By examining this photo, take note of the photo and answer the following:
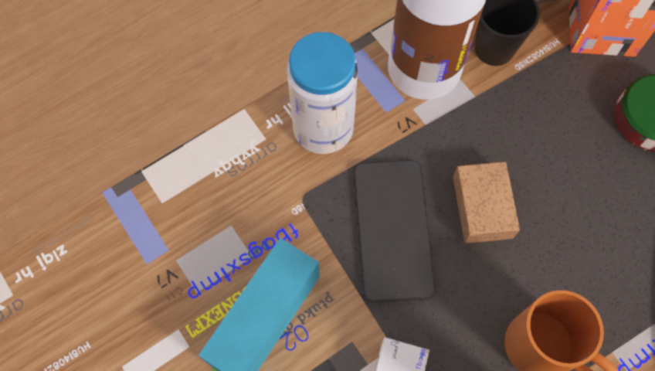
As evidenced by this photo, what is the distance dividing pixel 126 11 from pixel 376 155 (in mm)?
1046

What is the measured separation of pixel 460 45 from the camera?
30.63 inches

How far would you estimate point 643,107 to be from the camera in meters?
0.832

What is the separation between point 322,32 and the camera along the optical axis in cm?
73.1

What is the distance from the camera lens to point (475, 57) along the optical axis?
0.897 m

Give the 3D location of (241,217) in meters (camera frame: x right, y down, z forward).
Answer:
(-0.095, 0.035, 0.824)

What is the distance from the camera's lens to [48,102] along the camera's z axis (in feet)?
5.269

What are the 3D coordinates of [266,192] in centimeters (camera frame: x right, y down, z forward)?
(-6.9, 0.8, 83.5)

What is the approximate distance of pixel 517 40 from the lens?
826 mm

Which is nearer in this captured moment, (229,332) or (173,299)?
(229,332)

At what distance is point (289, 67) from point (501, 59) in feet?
0.918

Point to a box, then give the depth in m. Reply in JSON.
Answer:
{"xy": [485, 202], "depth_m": 0.794}

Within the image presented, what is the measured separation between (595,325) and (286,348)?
304 millimetres

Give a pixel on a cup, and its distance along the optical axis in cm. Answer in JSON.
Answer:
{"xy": [505, 23], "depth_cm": 88.8}

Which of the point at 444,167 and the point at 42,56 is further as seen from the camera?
the point at 42,56

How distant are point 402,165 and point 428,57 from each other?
0.124 meters

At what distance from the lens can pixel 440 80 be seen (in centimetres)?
83.7

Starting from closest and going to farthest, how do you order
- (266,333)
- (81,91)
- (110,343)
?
(266,333) → (110,343) → (81,91)

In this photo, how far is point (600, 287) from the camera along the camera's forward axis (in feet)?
2.604
